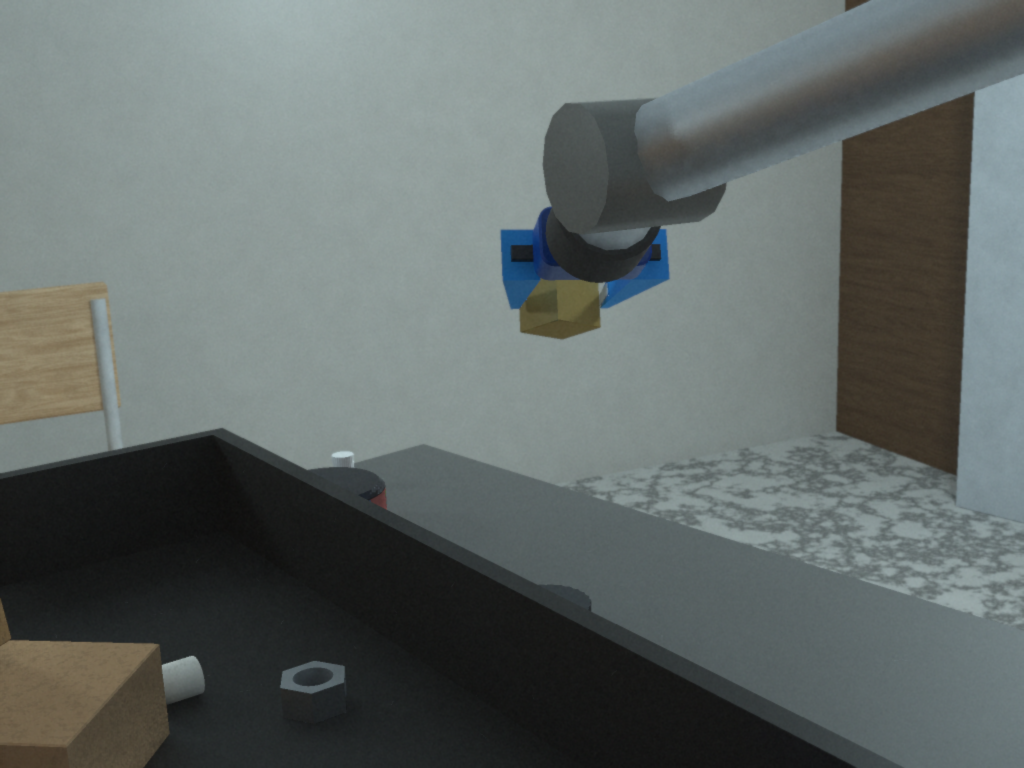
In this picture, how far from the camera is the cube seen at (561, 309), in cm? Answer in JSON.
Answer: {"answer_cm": 95.8}
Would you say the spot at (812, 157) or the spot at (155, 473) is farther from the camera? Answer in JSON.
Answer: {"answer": "spot at (812, 157)"}
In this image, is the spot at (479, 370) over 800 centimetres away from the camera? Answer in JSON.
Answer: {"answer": false}
